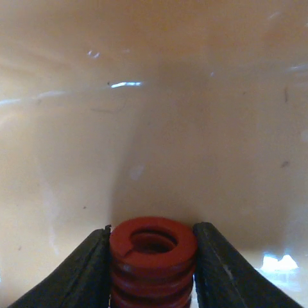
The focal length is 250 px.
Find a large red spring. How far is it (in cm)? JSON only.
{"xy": [152, 257], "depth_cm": 7.8}
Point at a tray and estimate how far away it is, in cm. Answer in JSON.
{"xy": [134, 96], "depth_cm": 8.9}
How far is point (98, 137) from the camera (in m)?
0.096
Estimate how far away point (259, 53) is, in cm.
7.7
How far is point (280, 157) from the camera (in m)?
0.083
